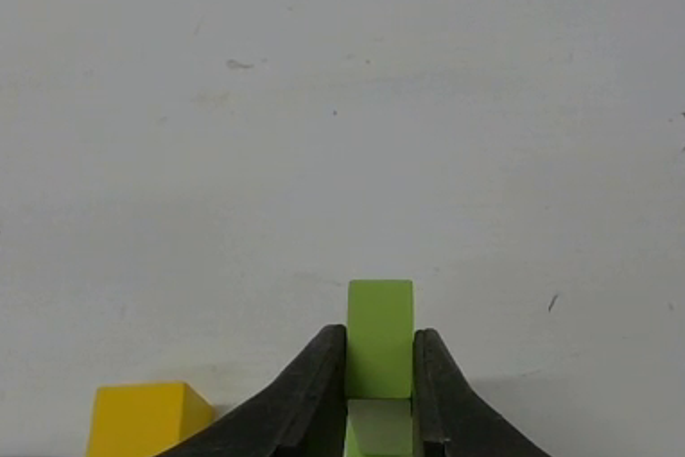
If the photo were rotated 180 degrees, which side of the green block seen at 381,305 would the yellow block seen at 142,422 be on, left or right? right
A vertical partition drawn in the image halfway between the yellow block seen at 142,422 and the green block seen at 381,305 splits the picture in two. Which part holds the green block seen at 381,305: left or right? right
